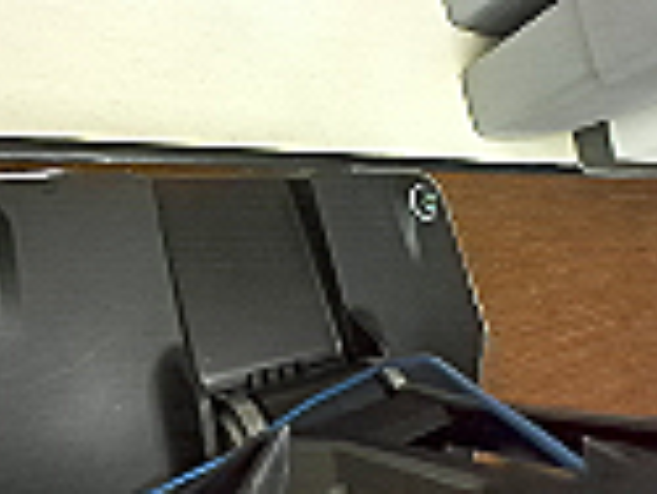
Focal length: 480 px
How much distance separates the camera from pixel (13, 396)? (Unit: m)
0.42 m
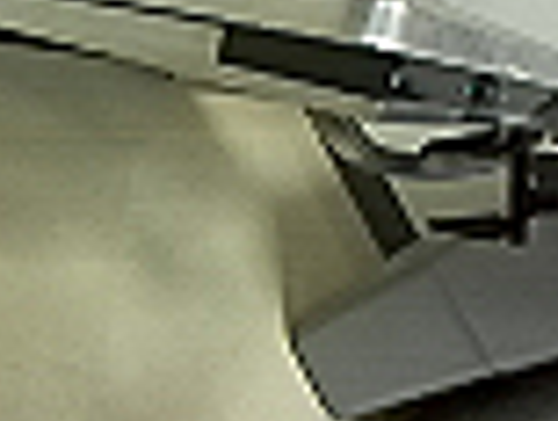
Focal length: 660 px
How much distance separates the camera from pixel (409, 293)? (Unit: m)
1.11 m
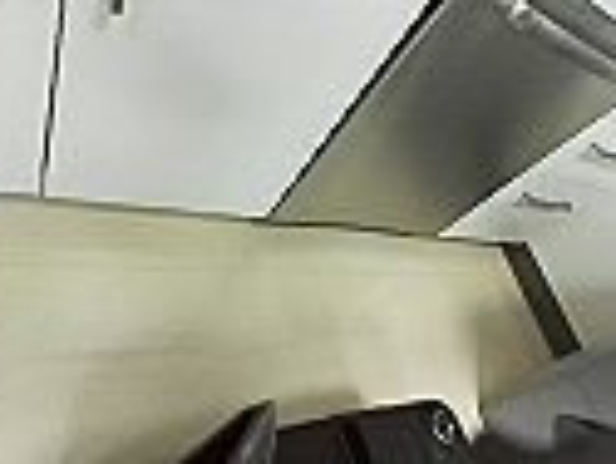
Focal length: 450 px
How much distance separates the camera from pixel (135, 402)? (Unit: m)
0.87 m
